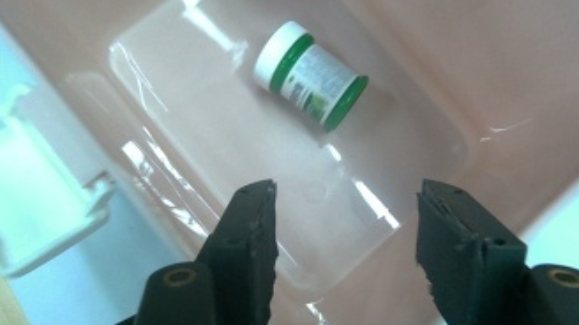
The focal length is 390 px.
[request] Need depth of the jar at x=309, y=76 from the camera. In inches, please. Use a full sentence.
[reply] From where the picture was taken, the jar at x=309, y=76 is about 8.2 in away.
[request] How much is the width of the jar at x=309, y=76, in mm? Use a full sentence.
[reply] The width of the jar at x=309, y=76 is 34 mm.
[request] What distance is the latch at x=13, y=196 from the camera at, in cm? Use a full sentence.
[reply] The latch at x=13, y=196 sits 22.8 cm from the camera.
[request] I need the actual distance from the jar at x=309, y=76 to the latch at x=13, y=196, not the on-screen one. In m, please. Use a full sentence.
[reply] The real-world distance between the jar at x=309, y=76 and the latch at x=13, y=196 is approximately 0.191 m.
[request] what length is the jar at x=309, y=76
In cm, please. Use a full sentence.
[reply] End to end, the jar at x=309, y=76 spans about 5.9 cm.
